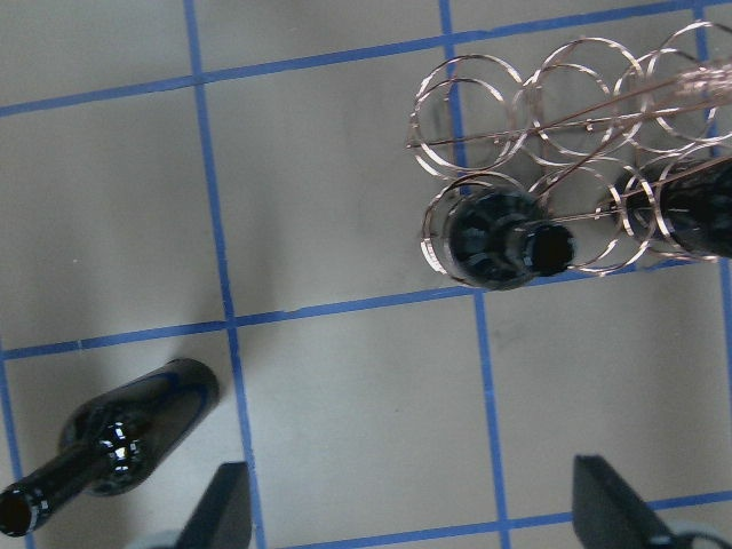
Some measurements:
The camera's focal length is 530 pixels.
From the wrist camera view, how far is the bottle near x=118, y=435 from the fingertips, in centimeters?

27.6 centimeters.

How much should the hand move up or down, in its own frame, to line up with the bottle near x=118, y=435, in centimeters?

Down 6.9 centimeters.

